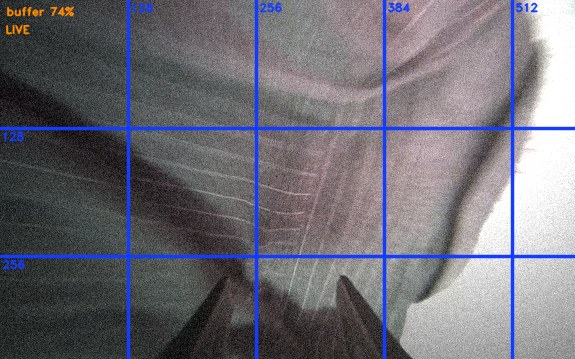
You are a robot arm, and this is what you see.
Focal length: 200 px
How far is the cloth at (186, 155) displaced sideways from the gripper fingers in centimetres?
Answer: Something like 5.3 centimetres left.
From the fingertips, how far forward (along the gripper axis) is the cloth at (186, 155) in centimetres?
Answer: Close to 4.5 centimetres.
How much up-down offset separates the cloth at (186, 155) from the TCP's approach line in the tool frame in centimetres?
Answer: 4.5 centimetres up in the wrist view.
